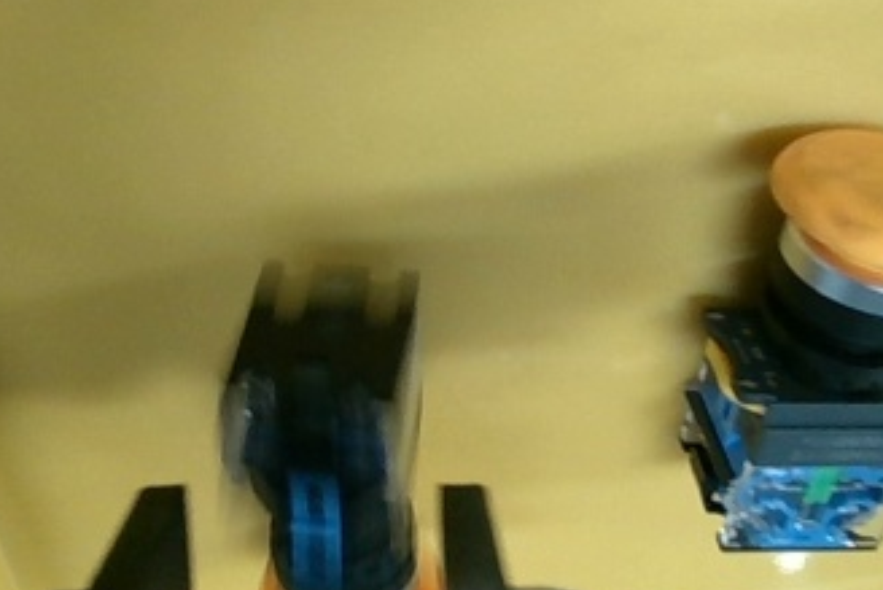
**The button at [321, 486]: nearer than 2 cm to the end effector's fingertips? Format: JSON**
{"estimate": true}

